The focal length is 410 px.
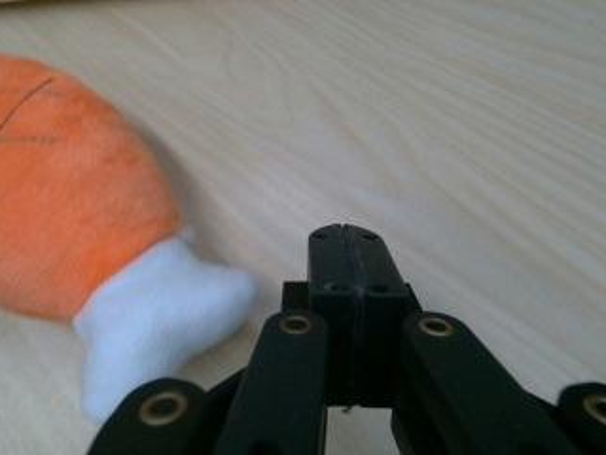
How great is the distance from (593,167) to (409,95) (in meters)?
0.08

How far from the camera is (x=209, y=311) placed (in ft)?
0.37

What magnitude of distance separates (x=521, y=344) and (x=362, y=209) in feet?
0.23

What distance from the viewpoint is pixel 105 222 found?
11.5cm

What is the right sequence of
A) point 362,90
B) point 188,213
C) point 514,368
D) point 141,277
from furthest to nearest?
point 362,90 > point 188,213 > point 514,368 > point 141,277

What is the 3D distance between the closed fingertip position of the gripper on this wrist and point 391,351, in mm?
41

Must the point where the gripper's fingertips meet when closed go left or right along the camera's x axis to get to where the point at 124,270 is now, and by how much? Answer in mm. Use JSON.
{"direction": "left", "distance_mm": 57}

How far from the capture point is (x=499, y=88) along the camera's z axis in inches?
7.46

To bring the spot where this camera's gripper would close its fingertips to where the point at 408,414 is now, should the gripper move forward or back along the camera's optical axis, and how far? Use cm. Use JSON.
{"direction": "back", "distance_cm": 4.3}

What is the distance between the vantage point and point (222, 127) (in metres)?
0.18

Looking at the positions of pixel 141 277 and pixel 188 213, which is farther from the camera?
pixel 188 213

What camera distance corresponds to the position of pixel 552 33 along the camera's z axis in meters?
0.21

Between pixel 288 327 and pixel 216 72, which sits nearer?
pixel 288 327

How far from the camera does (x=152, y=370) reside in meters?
0.10

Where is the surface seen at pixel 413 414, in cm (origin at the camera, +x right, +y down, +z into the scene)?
(1.8, 3.1, 6.8)

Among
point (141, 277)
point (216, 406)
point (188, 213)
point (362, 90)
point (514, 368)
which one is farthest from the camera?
point (362, 90)

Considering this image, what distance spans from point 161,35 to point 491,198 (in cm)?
18.1

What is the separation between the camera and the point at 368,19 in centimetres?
21.6

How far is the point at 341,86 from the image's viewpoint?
193 millimetres

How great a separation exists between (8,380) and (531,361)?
17.1 cm

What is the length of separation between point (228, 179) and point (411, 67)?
4.13 inches

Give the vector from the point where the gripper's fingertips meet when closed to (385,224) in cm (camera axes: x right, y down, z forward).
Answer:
(2.3, -0.8, 4.5)

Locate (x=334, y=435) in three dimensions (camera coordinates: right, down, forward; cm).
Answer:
(0.9, 6.1, 12.1)

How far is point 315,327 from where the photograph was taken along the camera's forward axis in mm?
69

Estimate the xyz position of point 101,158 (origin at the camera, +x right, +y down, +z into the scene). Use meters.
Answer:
(-0.062, -0.021, 0.126)

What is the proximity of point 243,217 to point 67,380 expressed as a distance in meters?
0.08

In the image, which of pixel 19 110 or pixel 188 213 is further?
pixel 188 213
